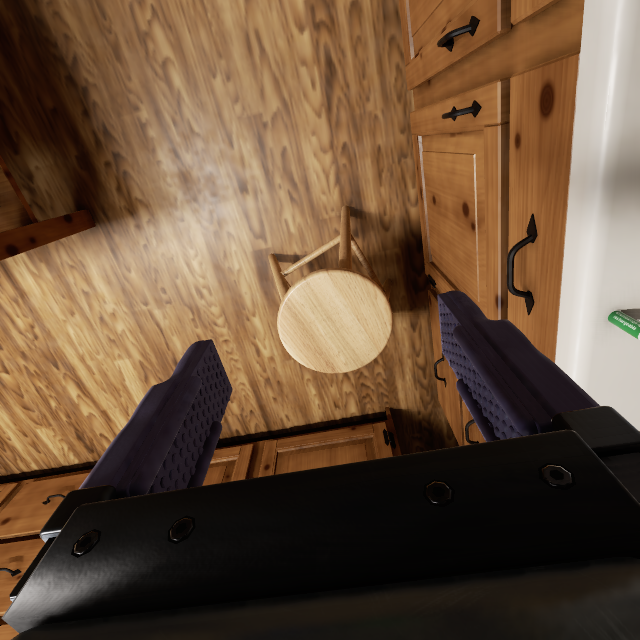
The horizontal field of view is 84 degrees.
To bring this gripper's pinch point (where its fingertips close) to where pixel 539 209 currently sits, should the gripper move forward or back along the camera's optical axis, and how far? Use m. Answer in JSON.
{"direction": "forward", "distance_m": 0.286}

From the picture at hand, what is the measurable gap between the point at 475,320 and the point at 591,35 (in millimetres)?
318

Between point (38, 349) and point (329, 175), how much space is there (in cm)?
135.5

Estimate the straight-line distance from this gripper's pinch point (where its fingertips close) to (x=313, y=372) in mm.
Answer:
1355

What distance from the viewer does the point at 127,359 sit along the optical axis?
1.468 meters

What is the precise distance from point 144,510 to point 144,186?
1.319 meters

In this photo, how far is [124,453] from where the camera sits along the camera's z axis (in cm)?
9.5

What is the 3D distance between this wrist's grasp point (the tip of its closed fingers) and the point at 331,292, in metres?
0.701

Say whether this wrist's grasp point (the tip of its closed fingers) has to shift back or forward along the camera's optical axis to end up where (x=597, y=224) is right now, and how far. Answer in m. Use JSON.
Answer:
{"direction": "forward", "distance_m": 0.167}

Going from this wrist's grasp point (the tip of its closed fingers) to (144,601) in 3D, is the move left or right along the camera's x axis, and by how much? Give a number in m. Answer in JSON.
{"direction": "left", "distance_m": 0.029}

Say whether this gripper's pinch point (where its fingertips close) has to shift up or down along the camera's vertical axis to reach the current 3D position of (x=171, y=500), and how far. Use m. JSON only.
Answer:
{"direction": "down", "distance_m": 0.023}

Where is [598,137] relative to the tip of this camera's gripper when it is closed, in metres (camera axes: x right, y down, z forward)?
(0.227, -0.162, 0.141)

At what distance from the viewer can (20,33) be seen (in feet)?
3.252

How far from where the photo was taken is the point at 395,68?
3.353 ft

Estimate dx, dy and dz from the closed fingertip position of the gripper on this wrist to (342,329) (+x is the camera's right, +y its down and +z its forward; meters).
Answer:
(0.053, 0.013, 0.742)

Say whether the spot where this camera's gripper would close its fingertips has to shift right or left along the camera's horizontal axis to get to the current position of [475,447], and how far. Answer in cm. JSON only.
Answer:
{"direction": "right", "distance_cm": 2.4}

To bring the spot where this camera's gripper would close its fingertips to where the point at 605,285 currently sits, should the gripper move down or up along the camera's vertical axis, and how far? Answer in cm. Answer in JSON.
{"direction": "up", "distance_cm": 4.4}

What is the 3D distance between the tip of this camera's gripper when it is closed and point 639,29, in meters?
0.333

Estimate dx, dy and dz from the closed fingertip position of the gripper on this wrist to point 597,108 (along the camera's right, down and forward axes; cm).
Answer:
(22.1, -18.2, 13.4)

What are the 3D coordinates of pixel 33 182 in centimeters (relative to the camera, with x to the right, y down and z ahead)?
(-94.2, -45.2, 116.5)
